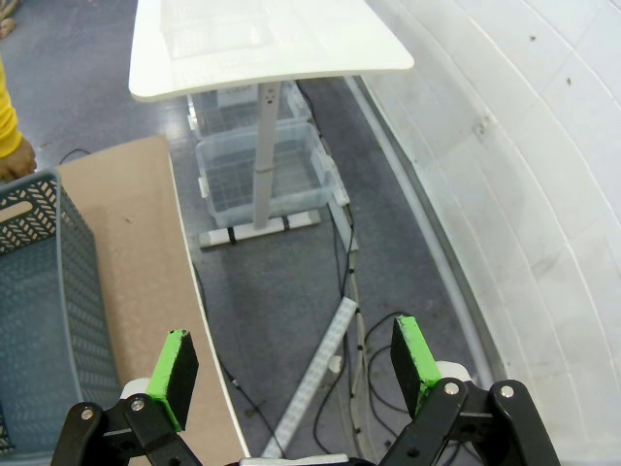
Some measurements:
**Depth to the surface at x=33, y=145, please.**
143.9 cm

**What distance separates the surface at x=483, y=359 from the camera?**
130.4 cm

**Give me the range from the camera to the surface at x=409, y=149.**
158.0 cm

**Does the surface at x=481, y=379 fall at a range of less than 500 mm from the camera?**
No

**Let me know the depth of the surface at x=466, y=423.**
8.9 cm

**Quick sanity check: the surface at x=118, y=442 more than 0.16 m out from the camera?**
No

